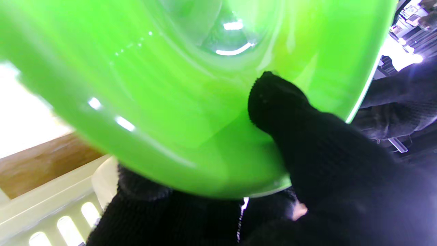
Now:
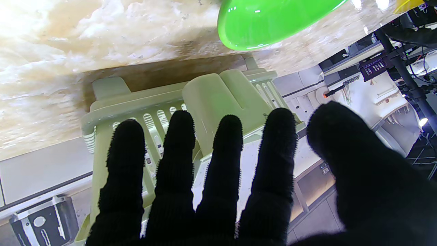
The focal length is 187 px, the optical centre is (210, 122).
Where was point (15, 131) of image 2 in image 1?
out of view
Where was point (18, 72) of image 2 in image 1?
out of view
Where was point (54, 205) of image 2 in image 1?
out of view
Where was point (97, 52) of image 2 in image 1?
out of view
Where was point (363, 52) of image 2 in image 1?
hidden
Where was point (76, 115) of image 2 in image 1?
out of view
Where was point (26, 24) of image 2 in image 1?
out of view
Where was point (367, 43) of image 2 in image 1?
hidden
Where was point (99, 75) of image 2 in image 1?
out of view
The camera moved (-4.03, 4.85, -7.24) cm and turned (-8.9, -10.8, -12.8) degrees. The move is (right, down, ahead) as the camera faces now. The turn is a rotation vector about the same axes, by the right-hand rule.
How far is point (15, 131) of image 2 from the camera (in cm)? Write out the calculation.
Match in image 1: out of view, so can't triangulate
Estimated depth ≈ 30.3 cm
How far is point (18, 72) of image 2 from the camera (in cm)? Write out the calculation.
Match in image 1: out of view, so can't triangulate
Estimated depth ≈ 18.6 cm
